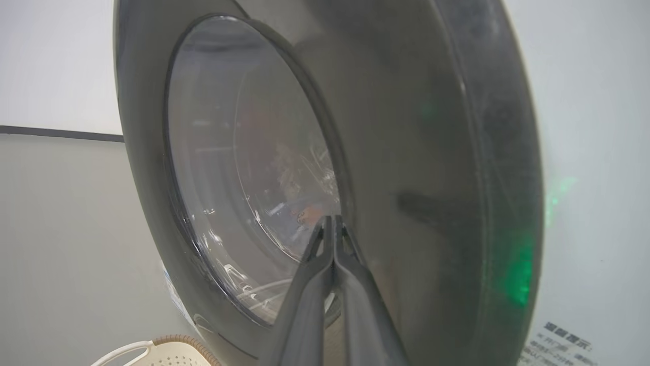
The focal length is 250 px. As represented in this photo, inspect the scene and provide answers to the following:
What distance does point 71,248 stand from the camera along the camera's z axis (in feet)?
2.146

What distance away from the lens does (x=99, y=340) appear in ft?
1.556

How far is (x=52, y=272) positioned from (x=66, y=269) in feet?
0.095

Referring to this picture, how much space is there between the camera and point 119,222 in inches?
30.58

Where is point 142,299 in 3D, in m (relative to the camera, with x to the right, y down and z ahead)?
(-0.426, 0.285, 0.572)

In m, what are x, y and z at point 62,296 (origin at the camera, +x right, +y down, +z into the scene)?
(-0.594, 0.270, 0.532)

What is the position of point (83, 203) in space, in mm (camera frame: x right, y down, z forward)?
(-823, 84, 826)

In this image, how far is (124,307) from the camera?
545mm

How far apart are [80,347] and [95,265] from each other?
0.236 meters

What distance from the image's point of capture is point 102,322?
0.506 m

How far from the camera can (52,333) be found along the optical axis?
1.518ft

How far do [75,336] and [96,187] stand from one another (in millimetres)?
615

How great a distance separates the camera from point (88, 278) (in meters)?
0.589

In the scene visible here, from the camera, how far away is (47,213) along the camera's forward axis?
749 millimetres

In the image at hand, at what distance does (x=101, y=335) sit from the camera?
0.484m

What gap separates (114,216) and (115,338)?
45.4 centimetres

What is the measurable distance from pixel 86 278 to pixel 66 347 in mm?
180
